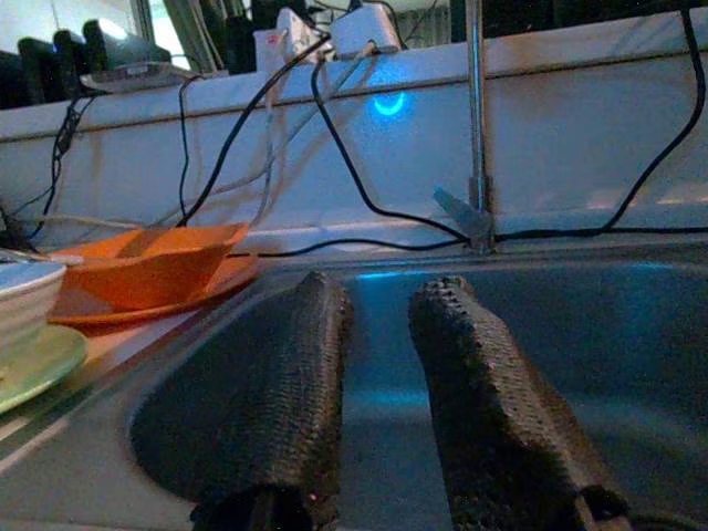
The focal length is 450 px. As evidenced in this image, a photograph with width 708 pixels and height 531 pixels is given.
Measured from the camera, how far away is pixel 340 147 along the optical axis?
46.9 centimetres

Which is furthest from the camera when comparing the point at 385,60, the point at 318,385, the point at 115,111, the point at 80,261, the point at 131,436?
the point at 115,111

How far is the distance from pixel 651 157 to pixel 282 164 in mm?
429

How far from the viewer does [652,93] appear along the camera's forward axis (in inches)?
18.10

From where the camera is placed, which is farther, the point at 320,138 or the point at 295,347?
the point at 320,138

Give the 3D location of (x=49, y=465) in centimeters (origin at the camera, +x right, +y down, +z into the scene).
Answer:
(-13.4, 9.2, 19.2)

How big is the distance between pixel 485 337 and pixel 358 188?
48.4cm

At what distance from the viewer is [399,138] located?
52.3 cm

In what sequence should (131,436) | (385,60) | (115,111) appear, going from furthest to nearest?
(115,111) → (385,60) → (131,436)

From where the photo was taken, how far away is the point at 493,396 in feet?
0.204

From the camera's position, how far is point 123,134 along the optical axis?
594 millimetres

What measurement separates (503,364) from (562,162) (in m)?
0.502

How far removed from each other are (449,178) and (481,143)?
0.073 m

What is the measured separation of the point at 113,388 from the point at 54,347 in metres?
0.067

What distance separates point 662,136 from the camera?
1.540 feet

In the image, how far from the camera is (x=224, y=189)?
0.570 meters

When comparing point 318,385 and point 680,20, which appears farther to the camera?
point 680,20

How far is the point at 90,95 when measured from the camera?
0.582 metres

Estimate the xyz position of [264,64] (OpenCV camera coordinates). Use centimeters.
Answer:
(-11.8, -25.7, 58.1)

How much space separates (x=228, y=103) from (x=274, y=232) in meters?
0.171

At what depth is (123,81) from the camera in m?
0.534

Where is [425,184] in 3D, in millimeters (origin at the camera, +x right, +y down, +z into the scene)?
(87, -90, 532)

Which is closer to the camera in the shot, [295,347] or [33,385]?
[295,347]
